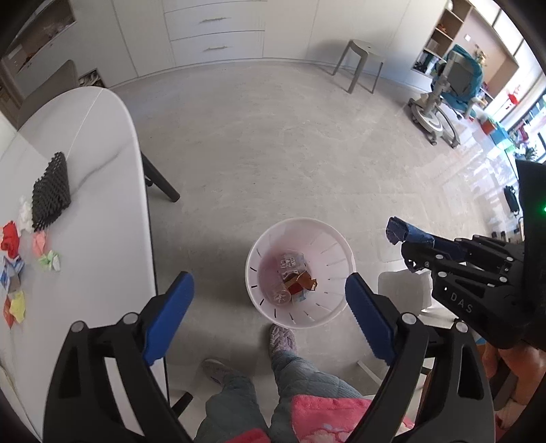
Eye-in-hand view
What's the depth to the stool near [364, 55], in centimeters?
107.5 cm
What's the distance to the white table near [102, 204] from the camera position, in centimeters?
23.2 cm
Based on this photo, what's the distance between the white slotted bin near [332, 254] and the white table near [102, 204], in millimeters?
513 mm
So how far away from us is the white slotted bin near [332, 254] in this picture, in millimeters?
525 mm
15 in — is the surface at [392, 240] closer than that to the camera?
yes
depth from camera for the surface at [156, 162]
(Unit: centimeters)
110.4 cm
